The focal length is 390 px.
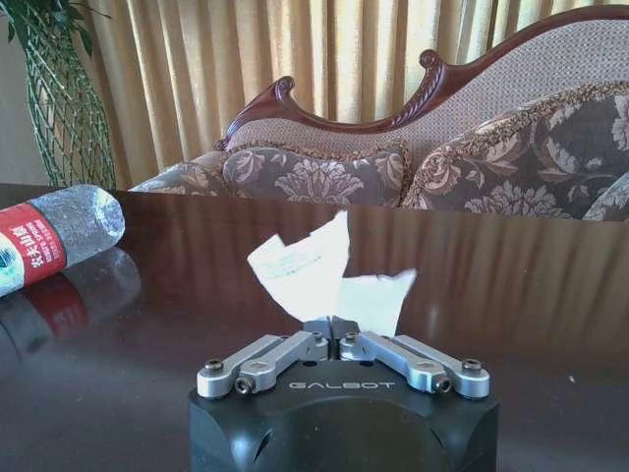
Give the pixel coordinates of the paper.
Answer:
(314,276)

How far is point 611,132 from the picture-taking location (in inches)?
42.58

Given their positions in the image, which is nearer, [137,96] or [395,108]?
[395,108]

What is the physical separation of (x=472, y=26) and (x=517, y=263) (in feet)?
6.016

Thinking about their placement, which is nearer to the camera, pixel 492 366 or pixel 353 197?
pixel 492 366

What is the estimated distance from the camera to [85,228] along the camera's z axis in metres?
0.324

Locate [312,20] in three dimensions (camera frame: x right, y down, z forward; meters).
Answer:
(0.009, -1.096, 1.918)

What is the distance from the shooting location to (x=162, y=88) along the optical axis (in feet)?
7.500

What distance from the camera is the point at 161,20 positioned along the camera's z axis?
6.902ft

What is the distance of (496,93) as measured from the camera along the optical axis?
52.31 inches

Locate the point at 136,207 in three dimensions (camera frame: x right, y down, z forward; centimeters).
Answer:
(-21.0, -3.7, 46.3)

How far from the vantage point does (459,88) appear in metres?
1.407

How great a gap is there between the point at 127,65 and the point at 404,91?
1.621 metres

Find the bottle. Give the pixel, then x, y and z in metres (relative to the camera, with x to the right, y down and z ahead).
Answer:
(53,237), at (-0.201, -0.001, 0.298)

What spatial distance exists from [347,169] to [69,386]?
1.241 metres

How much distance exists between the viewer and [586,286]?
0.904 ft

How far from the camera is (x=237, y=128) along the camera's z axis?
1.669 meters

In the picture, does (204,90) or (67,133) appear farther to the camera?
(204,90)

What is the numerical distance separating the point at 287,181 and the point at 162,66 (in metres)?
1.383
